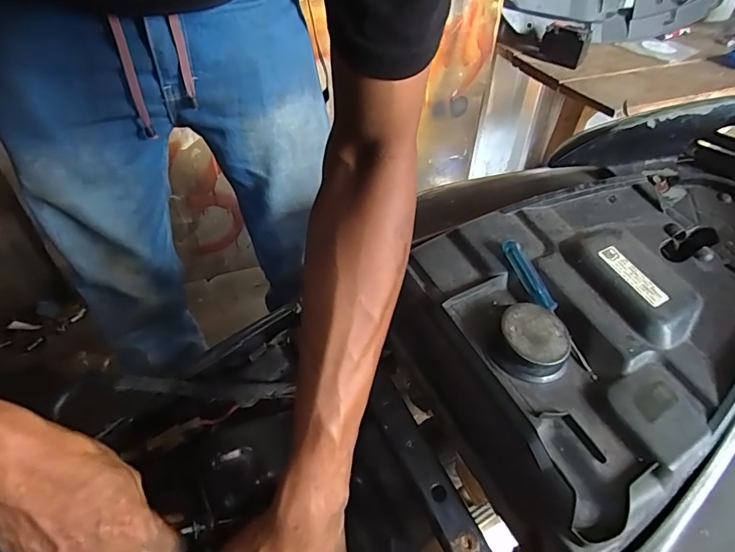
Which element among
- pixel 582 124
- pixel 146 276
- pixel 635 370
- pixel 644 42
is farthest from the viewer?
pixel 582 124

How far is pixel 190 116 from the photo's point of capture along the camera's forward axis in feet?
1.786

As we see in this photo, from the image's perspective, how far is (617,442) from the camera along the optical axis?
32.7 centimetres

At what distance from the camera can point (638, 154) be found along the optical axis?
1.517ft

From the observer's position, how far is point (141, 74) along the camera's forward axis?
491mm

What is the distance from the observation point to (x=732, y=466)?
1.115ft

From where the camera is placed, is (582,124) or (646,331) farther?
(582,124)

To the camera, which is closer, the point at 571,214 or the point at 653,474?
the point at 653,474

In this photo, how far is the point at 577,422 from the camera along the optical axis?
1.084ft

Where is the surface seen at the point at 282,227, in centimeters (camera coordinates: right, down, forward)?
(-12.3, -7.1, 65.9)

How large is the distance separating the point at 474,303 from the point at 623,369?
123 mm

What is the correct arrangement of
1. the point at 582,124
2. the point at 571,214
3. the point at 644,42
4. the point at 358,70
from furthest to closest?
1. the point at 582,124
2. the point at 644,42
3. the point at 571,214
4. the point at 358,70

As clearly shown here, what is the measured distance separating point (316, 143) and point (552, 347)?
1.367ft

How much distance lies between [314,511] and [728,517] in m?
0.292

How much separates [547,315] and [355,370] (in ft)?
0.545

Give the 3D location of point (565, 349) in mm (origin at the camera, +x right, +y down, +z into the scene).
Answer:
(153, 56, 351)

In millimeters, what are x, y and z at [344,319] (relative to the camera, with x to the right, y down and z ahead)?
(-16, 30, 315)

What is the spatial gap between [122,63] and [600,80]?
3.910 feet

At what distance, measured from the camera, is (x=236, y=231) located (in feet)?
4.165

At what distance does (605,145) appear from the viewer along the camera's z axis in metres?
0.459

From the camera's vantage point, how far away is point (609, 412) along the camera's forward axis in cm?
33.7

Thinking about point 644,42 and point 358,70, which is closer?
point 358,70

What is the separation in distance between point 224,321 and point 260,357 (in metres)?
0.982
